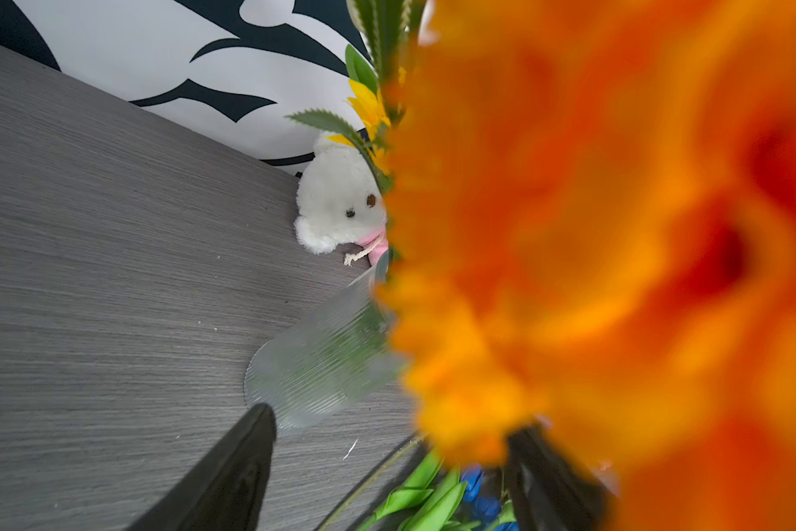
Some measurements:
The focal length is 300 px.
With respect to the gripper tips, the lateral displacement of the dark-blue bloom at (x=472, y=475) is 10.5 centimeters to the right.
The forward offset of the dark-blue bloom at (x=472, y=475) from the gripper's fingertips along the tool axis is 14.2 centimeters.
In image space, the end effector points at the dark-blue bloom at (x=472, y=475) after moving down.
